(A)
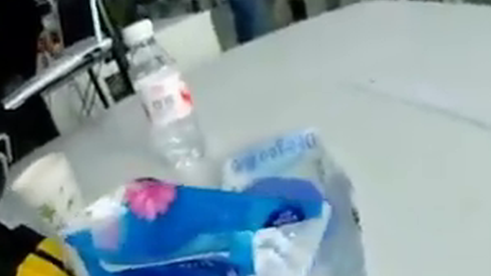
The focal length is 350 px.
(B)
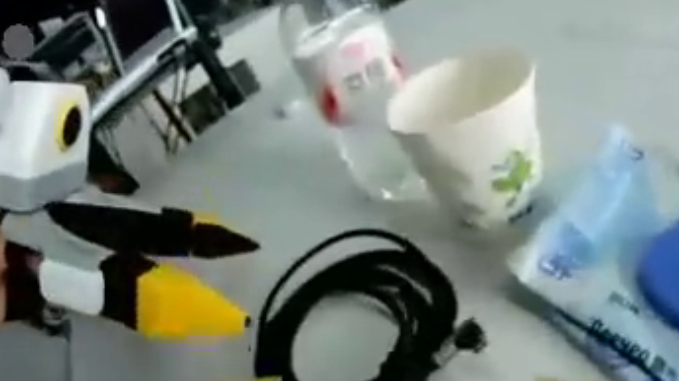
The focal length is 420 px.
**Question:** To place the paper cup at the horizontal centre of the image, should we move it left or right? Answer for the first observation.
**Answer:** right

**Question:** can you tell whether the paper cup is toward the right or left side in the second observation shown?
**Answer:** right

